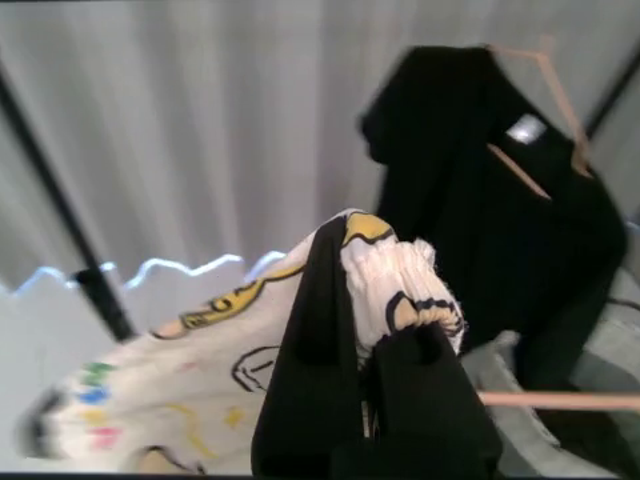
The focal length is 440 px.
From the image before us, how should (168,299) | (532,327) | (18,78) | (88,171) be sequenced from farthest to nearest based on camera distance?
(168,299) > (88,171) > (18,78) > (532,327)

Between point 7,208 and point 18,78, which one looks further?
point 7,208

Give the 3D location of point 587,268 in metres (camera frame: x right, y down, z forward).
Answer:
(0.344, 0.037, 0.560)

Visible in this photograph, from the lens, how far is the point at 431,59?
573mm

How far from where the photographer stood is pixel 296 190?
4.501 feet

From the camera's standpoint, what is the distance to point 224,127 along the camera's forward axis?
3.798 feet

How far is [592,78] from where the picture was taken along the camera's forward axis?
1.183 m

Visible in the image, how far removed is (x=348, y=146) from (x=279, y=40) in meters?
0.381

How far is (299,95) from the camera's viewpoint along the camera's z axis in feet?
3.671

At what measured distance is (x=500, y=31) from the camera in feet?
3.435

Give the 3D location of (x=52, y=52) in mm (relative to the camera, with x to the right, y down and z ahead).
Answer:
(-600, -421, 953)

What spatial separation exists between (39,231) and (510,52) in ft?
4.727

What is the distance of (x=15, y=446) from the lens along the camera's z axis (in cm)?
108.3

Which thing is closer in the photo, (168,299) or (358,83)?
(358,83)

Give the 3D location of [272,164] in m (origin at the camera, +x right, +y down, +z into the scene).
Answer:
(-0.140, -0.224, 1.289)

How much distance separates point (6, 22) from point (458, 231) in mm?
1004

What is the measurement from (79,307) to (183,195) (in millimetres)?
496

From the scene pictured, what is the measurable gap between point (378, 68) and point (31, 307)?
1.269 metres

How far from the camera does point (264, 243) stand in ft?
5.059

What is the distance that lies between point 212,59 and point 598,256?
2.908ft

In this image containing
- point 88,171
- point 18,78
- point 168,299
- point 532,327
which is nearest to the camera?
point 532,327

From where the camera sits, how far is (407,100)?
616 mm

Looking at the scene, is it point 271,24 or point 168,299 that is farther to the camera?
point 168,299
